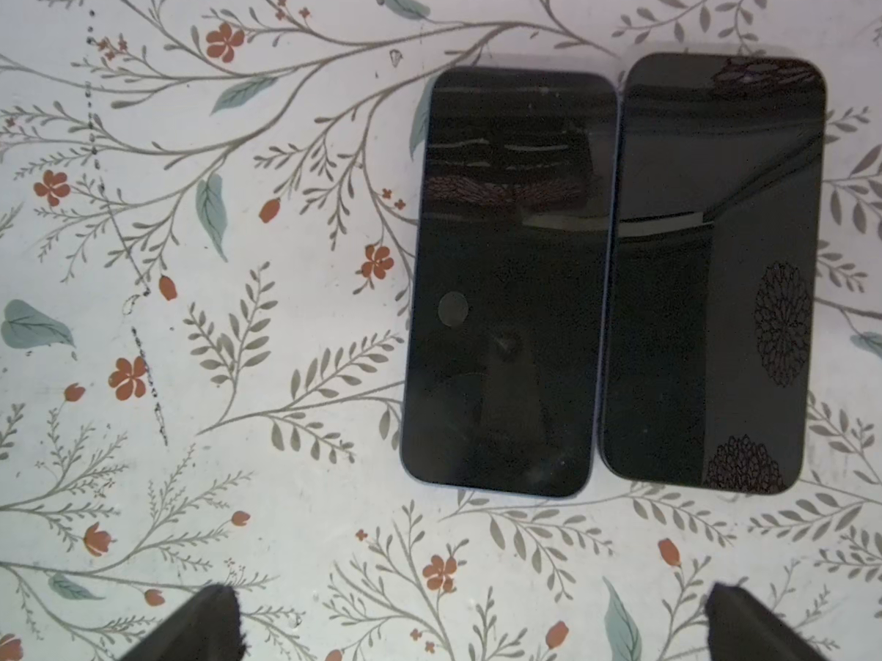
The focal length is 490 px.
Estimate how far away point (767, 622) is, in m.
0.081
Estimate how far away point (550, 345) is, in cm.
18.4
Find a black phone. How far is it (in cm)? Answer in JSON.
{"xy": [521, 131], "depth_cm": 18.7}
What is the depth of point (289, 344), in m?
0.196
